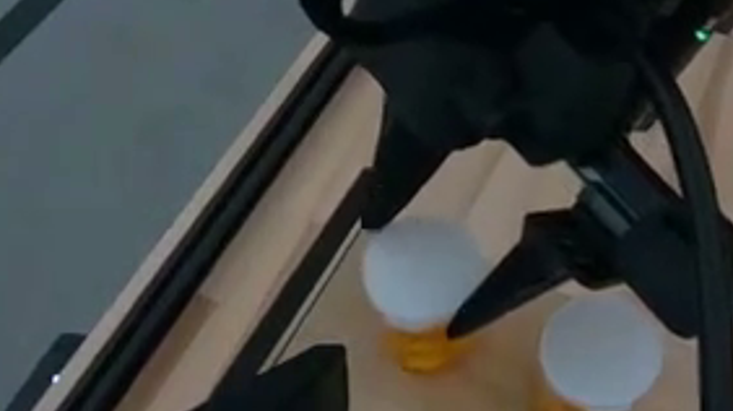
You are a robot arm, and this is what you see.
How far back from the lens is the spot at (495, 375)?
(1) 78 cm (2) 36 cm
(2)
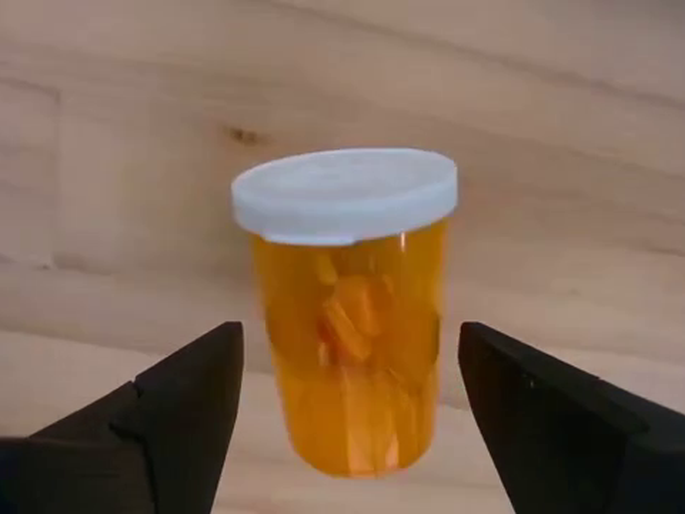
How far back from the lens is the spot at (528, 40)?
(1) 17 cm (2) 12 cm
(2)
